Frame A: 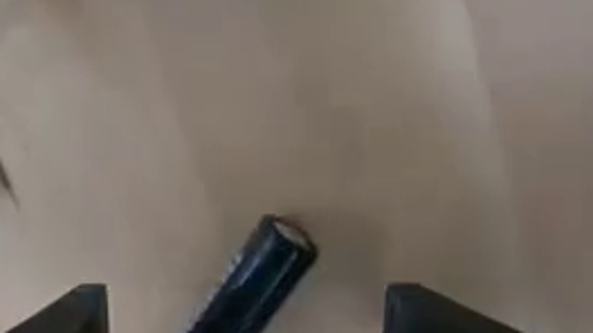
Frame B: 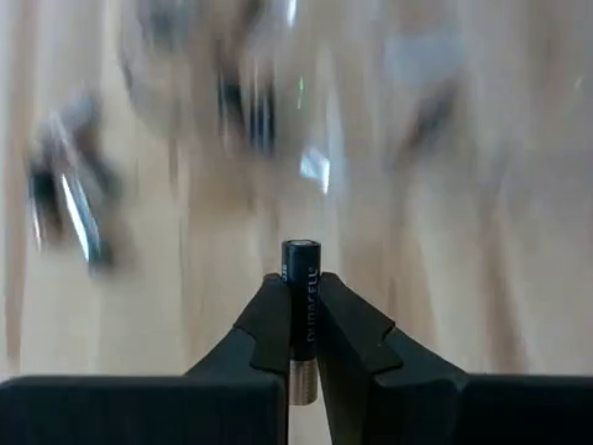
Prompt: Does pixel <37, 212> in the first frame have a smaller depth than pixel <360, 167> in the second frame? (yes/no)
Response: Yes.

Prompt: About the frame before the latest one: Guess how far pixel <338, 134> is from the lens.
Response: About 11.1cm.

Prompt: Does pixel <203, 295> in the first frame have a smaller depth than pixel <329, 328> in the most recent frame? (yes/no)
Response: No.

